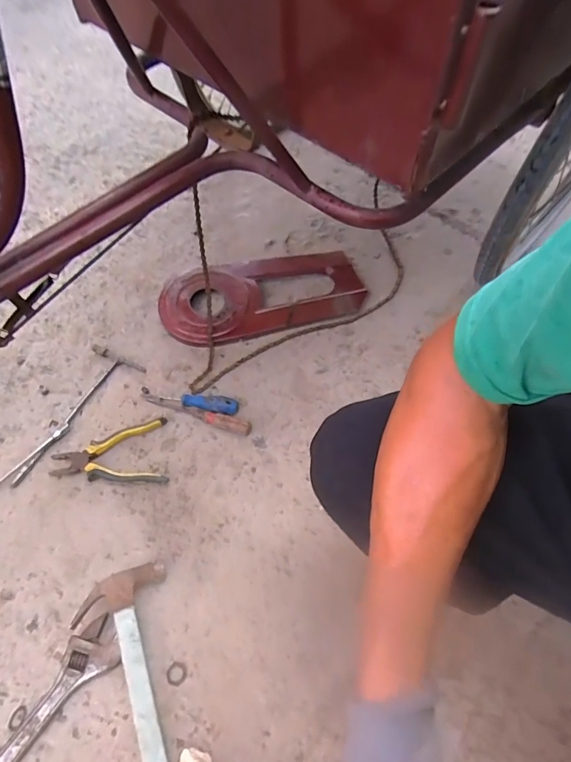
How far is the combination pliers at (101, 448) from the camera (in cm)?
69.6
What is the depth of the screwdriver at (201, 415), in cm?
73.5
